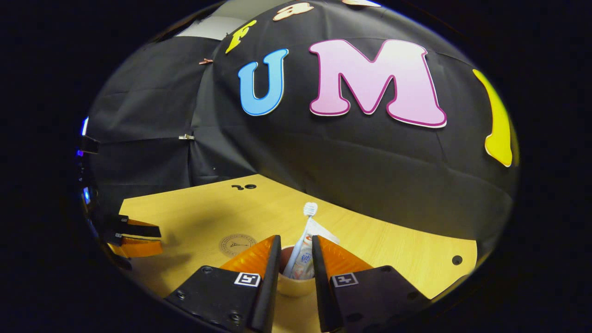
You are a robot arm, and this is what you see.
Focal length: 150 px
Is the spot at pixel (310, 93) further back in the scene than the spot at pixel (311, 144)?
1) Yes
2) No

2

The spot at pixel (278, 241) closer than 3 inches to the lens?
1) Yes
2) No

2

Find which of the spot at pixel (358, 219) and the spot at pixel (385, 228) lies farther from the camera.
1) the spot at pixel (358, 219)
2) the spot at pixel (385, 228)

1

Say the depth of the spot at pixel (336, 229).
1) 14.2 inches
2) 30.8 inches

1

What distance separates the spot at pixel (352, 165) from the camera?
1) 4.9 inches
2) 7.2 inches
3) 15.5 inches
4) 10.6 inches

3

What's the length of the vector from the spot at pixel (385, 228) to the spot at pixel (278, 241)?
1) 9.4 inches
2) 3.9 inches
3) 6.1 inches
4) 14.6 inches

4

